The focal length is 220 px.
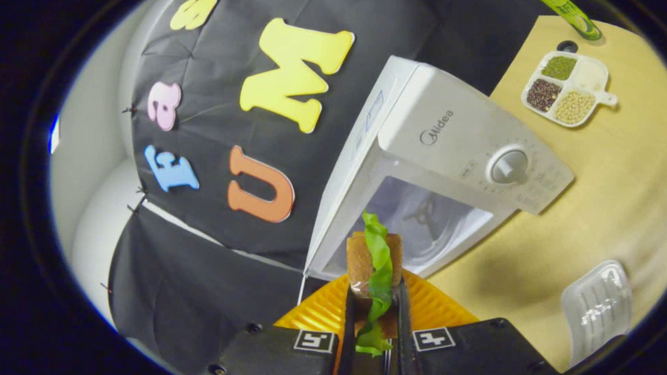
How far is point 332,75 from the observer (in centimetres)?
53.0

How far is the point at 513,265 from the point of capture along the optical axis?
0.219 meters

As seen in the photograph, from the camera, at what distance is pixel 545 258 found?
0.545 feet

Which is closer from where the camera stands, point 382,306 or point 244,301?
point 382,306

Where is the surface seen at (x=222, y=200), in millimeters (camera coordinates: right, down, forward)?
(-513, 67, 902)

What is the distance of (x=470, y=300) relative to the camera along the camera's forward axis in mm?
265

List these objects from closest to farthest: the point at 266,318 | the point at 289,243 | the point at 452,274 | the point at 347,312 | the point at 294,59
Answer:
the point at 347,312
the point at 452,274
the point at 294,59
the point at 266,318
the point at 289,243

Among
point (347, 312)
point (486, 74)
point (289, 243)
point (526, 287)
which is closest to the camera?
point (347, 312)

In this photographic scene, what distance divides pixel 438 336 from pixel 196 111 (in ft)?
2.996

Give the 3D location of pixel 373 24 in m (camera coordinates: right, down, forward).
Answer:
(0.081, -0.481, 0.405)

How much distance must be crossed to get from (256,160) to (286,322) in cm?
73.3

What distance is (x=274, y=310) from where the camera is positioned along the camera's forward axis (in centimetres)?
73.9

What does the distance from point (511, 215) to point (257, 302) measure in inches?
36.47

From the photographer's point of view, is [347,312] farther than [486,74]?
No

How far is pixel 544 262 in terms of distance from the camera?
16.5 centimetres

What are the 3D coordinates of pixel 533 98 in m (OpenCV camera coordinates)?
(0.384, -0.205, 0.254)

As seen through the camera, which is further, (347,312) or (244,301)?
(244,301)

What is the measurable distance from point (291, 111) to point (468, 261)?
2.087 feet

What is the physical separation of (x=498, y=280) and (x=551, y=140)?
277 mm

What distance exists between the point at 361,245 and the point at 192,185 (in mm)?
1039

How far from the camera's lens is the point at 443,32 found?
36.5 centimetres

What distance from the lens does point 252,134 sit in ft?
2.240

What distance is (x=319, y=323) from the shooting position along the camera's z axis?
79mm
